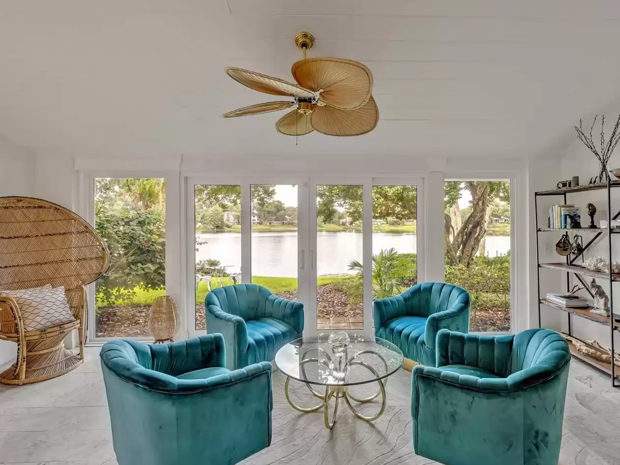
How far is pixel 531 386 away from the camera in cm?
153

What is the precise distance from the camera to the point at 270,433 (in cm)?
188

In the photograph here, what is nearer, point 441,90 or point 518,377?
point 518,377

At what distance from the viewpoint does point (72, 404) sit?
9.16 feet

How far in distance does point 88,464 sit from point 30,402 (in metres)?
1.13

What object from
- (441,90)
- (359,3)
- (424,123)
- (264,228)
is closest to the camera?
(359,3)

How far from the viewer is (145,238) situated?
157 inches

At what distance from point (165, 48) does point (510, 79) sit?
247cm

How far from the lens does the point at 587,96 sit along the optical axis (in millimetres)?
2593

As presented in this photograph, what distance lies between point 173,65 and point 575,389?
13.0 ft

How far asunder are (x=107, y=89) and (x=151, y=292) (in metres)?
2.17

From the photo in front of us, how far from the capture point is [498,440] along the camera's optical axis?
1.58 meters

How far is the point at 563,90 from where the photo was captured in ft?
8.33

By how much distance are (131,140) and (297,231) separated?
1.89m

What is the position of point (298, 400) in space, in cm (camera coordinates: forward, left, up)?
(269, 8, -130)

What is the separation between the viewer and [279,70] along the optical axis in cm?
241

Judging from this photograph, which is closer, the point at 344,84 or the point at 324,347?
the point at 344,84

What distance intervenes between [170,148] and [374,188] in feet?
7.29

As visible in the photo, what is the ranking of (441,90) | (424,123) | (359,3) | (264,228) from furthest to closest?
1. (264,228)
2. (424,123)
3. (441,90)
4. (359,3)

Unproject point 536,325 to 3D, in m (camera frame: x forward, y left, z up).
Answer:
(3.67, -2.55, -1.04)

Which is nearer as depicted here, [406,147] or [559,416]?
[559,416]

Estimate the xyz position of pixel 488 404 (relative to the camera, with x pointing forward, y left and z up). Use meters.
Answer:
(1.59, -0.86, -0.82)

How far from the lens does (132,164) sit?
3.83 meters
